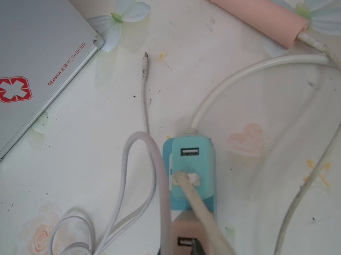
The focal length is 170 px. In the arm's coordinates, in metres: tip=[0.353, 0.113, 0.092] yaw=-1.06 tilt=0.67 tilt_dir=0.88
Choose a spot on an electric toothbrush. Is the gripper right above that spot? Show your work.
Electric toothbrush: at (254, 10)
Going straight down, the gripper lands at: (184, 244)
Gap right in the picture ≈ 0.056 m
Gap up in the picture ≈ 0.202 m
Picture right, in the arm's axes = (cos(yaw), sin(yaw)) = (cos(-1.06), sin(-1.06)) = (0.489, -0.872)
Picture up, in the arm's axes = (-sin(yaw), cos(yaw)) = (0.872, 0.489)
Move = gap right × picture right + gap up × picture up = 0.056 × (0.489, -0.872) + 0.202 × (0.872, 0.489) = (0.204, 0.050) m
New position = tip + move = (0.353, 0.113) + (0.204, 0.050) = (0.557, 0.163) m
Distance to move = √(0.204² + 0.050²) = 0.210 m
Lined up (within 0.02 m)? 0.210 ≥ 0.02, so no
